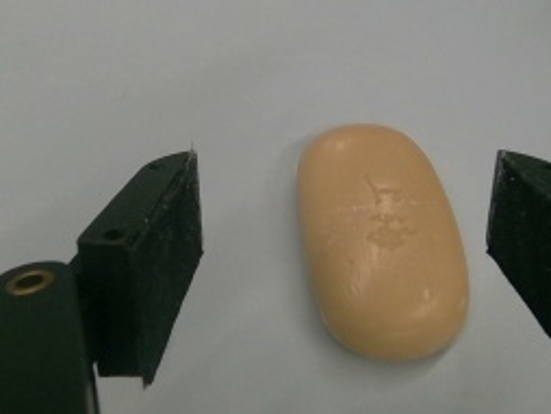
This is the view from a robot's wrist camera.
Question: Would you say the soap is wider than 3 cm? Return a boolean.
Answer: True

Question: Find the distance between the soap and the camera.
Answer: About 16.1 cm.

Question: How long is the soap in reality?
Answer: About 8.9 cm.

